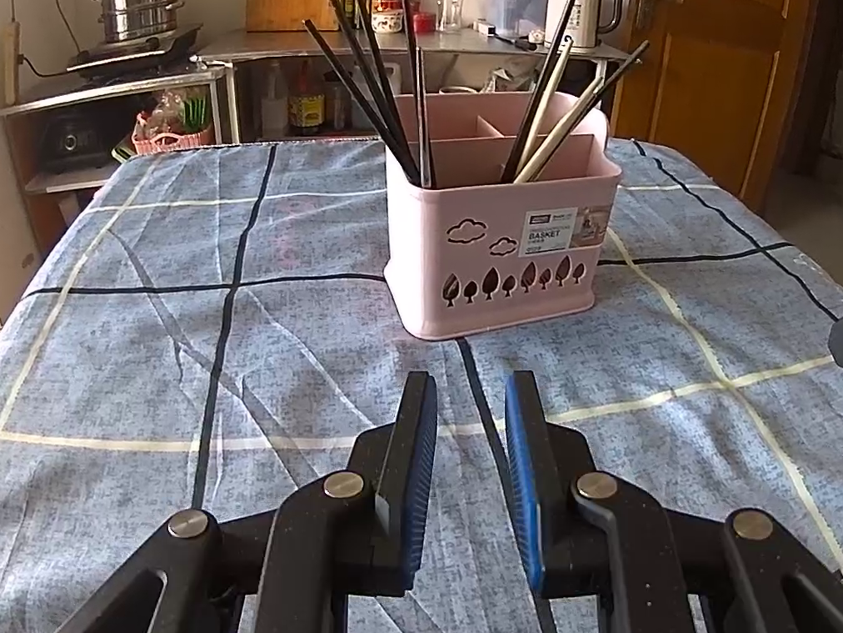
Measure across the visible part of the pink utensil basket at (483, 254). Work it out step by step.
Physical size ~ 17.4 cm
Edges: (502, 327), (504, 92)
Size in pixels = sqrt((504 - 502)**2 + (327 - 92)**2) = 235 px
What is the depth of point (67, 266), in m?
0.36
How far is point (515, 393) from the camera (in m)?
0.11
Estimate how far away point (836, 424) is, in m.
0.28
